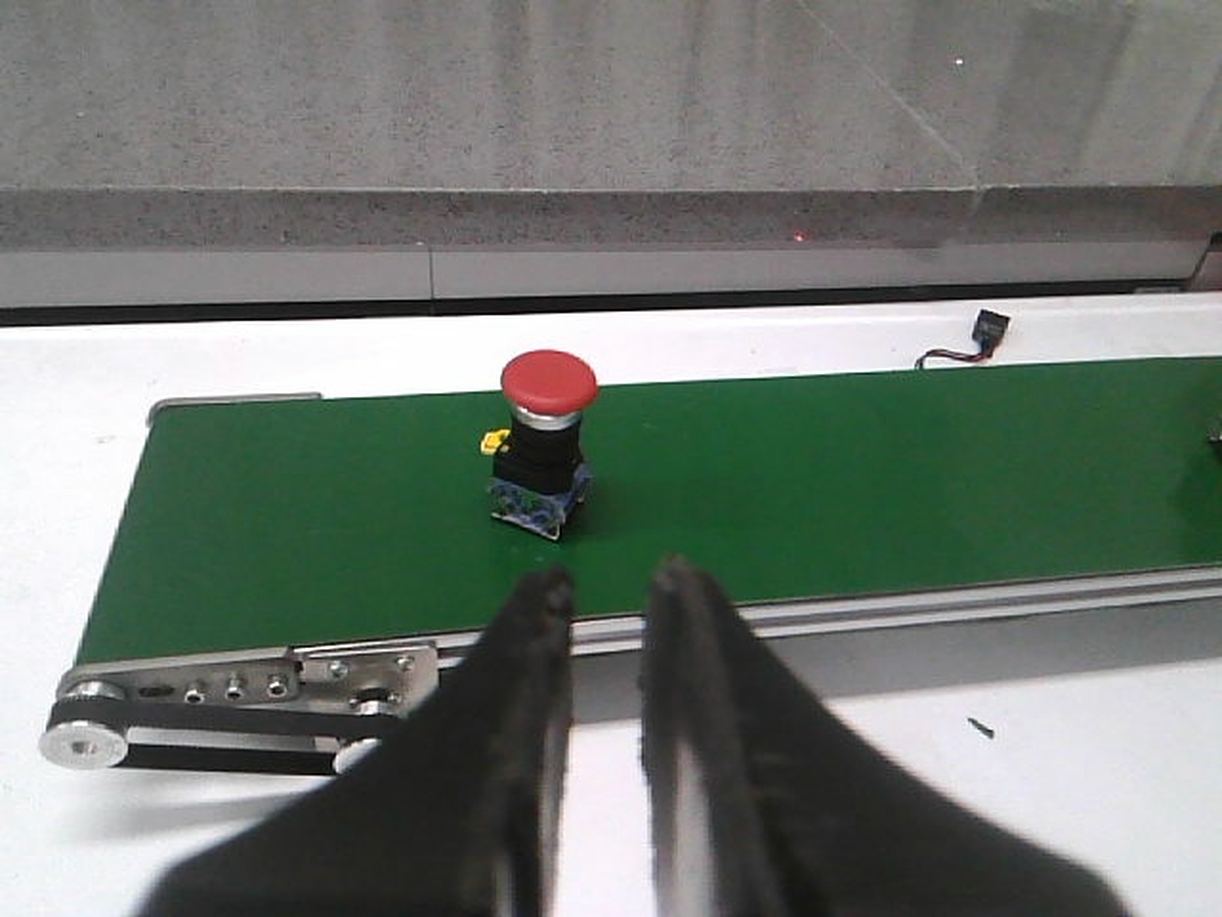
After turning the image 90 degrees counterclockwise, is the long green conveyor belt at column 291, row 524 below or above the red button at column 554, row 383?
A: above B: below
B
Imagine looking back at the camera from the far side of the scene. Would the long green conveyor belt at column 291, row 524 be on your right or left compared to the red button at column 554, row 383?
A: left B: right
B
